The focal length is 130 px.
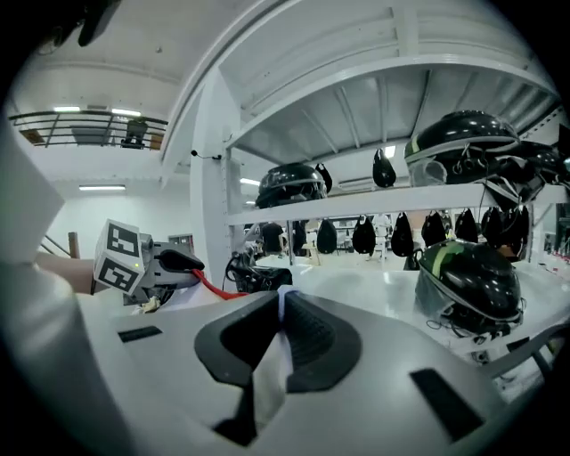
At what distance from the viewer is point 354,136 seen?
658 mm

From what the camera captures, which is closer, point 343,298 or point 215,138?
point 343,298

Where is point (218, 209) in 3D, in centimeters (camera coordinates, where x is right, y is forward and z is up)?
(-35.5, 66.8, 8.4)

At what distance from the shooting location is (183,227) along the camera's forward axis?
3339mm

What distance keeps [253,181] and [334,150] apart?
2.534 meters

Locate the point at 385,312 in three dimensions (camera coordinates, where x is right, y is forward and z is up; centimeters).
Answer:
(38.1, 39.2, -33.2)

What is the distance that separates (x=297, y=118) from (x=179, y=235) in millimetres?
4147

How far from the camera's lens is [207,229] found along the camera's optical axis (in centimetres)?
62.3

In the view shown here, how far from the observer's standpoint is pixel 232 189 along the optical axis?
0.718 metres

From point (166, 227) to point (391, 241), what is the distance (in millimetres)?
4514

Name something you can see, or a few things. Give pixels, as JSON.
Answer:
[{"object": "white cloth", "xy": [280, 306]}]

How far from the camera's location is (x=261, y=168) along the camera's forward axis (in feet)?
10.751

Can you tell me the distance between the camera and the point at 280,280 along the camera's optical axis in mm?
565

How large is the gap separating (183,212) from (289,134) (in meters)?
4.055

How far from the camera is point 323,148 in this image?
82.2cm

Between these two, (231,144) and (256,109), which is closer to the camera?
(231,144)

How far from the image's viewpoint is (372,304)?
46.2cm

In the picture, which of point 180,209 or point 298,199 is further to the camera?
point 180,209
